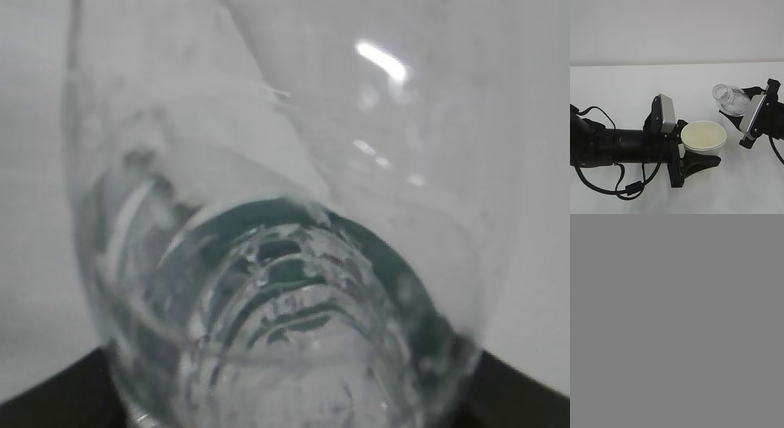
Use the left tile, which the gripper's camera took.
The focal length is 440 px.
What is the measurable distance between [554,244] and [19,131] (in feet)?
1.29

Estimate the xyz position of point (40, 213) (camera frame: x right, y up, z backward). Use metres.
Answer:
(-0.117, -0.007, -0.209)

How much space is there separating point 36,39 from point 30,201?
12.8 cm

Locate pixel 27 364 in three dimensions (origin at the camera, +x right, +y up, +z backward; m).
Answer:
(-0.100, -0.064, -0.169)

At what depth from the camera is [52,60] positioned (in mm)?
277

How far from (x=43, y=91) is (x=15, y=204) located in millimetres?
87

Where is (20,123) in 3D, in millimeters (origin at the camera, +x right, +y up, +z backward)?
(-139, 39, -230)

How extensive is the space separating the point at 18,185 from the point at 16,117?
0.150 ft

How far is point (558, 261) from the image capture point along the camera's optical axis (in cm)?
36.4

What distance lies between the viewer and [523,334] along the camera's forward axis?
378 millimetres

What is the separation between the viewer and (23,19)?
0.28m

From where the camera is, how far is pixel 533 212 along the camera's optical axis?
371 millimetres

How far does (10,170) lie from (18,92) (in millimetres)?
57

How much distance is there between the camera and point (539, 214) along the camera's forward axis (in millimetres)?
370

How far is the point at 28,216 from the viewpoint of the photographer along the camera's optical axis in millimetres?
203

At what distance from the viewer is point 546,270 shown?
1.209 feet

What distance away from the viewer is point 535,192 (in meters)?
0.37
